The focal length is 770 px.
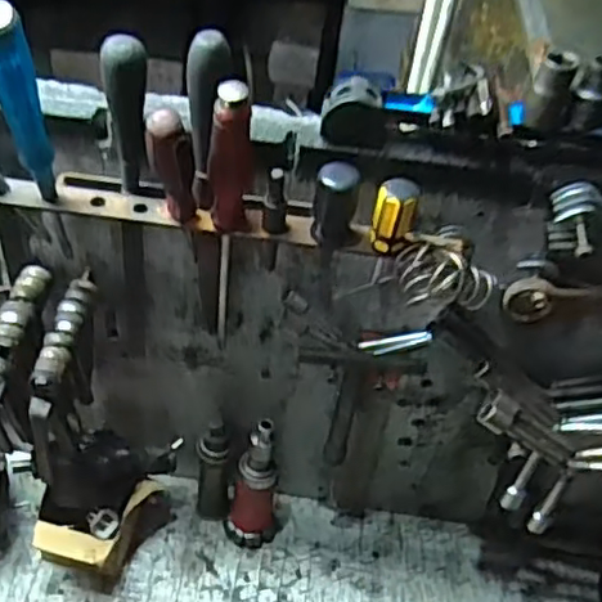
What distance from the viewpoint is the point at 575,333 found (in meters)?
0.600

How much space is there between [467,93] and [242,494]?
1.280ft

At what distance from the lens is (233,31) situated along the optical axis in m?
2.697

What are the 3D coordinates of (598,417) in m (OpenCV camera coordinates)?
(0.215, 0.087, 0.591)

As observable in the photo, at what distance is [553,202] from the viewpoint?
1.680 ft

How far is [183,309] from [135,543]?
25.1cm

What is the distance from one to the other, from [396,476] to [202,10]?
7.072ft

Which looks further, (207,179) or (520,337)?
(520,337)

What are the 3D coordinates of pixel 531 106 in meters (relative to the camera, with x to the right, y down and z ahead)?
(0.131, -0.110, 0.487)

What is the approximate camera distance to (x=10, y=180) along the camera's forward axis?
52.1 cm

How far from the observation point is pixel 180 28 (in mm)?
2643

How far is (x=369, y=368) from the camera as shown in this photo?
0.592 meters

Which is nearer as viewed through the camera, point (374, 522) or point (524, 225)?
point (524, 225)

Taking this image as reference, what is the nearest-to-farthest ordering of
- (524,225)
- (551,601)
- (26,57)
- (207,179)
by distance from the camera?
(26,57) → (207,179) → (524,225) → (551,601)

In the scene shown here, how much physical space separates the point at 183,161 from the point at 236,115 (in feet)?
0.128

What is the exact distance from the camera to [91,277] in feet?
1.982

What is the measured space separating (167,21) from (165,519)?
221.1cm

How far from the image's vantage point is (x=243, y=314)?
2.009 feet

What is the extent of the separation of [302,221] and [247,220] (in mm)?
36

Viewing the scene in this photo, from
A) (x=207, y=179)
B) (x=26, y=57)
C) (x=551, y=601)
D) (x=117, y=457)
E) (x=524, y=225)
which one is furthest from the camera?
(x=551, y=601)

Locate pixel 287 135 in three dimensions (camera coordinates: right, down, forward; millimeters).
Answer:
(-10, -104, 514)

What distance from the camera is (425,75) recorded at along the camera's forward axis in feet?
1.716

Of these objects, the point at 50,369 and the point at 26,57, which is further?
the point at 50,369
